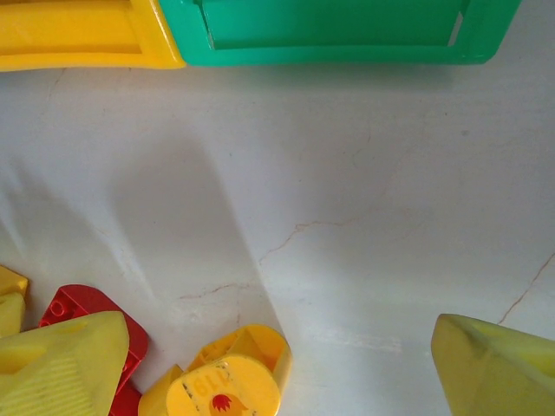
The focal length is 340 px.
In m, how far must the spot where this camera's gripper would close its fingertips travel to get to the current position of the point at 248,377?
0.080

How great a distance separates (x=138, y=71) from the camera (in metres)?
0.185

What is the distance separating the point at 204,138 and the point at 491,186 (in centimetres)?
14.1

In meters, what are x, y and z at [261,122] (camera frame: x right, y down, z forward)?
(-0.007, -0.043, 0.173)

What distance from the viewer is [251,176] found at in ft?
0.582

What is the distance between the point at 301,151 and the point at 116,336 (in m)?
0.115

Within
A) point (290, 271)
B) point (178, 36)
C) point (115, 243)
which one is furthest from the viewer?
point (115, 243)

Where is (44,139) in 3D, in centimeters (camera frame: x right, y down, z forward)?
(-14.1, -4.1, 20.5)

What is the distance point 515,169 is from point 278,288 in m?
0.125

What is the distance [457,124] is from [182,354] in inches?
7.57

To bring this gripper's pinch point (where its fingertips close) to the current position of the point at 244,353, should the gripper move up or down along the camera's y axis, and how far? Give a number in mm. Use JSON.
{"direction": "down", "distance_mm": 38}

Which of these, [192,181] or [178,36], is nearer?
[178,36]

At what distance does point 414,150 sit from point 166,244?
14.1 centimetres

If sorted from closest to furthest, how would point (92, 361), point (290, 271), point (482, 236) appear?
point (92, 361) → point (482, 236) → point (290, 271)

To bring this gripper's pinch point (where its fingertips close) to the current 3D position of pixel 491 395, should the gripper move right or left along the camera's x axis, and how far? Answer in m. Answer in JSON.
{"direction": "right", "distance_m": 0.044}

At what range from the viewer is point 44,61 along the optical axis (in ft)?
0.523

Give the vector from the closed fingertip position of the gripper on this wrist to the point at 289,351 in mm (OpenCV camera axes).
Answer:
(6, 44, 90)

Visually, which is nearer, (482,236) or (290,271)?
(482,236)

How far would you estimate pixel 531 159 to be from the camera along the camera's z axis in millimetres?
147

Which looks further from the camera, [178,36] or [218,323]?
[218,323]

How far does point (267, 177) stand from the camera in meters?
0.176

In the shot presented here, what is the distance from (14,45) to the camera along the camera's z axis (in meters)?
0.156

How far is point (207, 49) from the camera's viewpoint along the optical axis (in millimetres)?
136

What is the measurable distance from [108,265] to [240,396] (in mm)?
111

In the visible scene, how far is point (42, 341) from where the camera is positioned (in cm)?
7.2

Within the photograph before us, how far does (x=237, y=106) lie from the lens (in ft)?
0.572

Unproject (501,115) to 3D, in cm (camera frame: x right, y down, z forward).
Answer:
(9.9, -4.0, 14.7)
